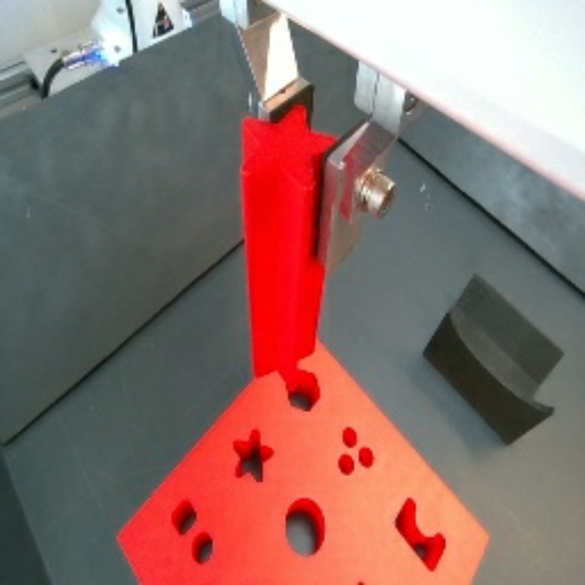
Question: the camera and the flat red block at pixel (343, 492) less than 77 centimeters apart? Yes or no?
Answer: Yes

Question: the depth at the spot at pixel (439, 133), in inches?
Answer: ~22.4 inches

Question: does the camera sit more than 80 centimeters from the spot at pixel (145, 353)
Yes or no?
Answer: No

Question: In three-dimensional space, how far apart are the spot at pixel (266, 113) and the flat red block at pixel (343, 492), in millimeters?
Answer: ~275 millimeters

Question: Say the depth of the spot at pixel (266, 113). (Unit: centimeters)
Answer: ~13.0 centimeters

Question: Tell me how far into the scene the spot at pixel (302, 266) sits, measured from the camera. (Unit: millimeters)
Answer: ~136 millimeters

